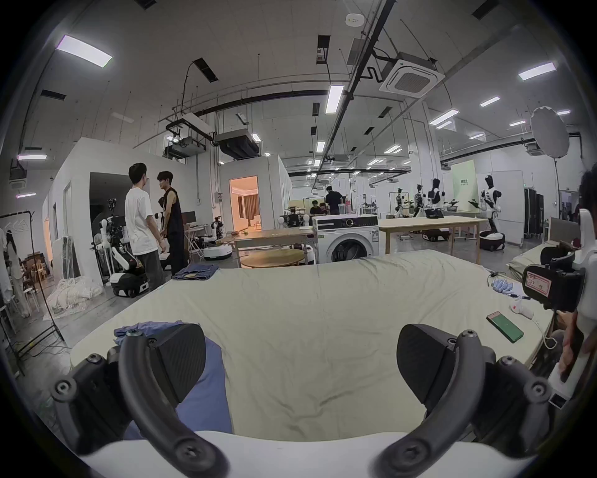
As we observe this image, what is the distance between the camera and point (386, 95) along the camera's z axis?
4653mm

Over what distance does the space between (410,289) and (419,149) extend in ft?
23.041

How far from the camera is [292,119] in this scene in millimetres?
6760

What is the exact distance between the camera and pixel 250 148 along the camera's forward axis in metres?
5.358

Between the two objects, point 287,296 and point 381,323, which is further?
point 287,296

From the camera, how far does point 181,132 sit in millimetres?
4136

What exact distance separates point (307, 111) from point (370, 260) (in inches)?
294.13

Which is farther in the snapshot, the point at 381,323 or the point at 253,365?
the point at 381,323

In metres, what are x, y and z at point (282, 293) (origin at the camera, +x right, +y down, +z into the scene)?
(-0.075, 0.248, 0.792)

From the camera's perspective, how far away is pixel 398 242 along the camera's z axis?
4.021 meters

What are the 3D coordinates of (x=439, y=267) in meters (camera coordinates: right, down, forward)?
(0.821, 0.165, 0.813)

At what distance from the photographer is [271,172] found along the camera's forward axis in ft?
20.480

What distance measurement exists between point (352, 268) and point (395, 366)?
0.743 meters

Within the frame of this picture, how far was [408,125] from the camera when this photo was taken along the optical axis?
16.962ft

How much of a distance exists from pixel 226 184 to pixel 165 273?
14.362ft

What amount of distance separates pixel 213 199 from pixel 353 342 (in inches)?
252.92

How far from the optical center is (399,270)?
0.890 m

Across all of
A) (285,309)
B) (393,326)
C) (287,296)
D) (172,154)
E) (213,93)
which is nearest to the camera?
(393,326)

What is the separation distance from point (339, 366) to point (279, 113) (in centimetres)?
806.9

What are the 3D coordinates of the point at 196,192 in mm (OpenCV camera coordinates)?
(-3646, -1690, 5511)

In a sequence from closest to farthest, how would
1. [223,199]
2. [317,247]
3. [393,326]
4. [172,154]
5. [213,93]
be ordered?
[393,326] → [317,247] → [213,93] → [172,154] → [223,199]

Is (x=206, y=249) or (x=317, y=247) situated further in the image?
(x=206, y=249)

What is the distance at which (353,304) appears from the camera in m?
0.633
